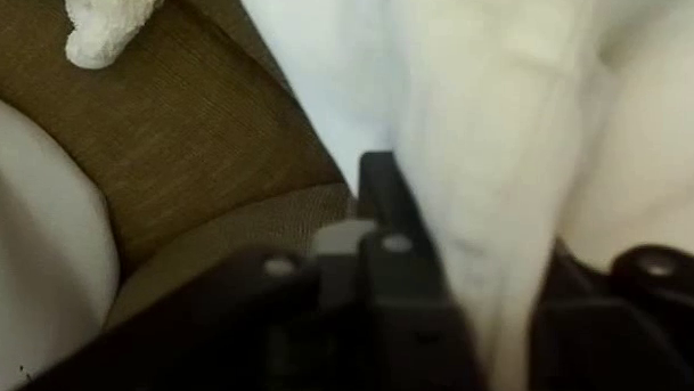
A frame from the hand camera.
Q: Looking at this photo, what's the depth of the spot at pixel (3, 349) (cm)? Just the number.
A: 58.9
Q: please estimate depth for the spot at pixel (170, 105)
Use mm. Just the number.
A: 652
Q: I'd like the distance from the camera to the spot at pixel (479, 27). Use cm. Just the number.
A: 14.3
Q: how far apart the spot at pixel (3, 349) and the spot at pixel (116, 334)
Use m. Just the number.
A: 0.539
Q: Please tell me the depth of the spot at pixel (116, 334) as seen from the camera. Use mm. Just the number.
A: 105
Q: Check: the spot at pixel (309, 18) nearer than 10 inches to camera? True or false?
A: true
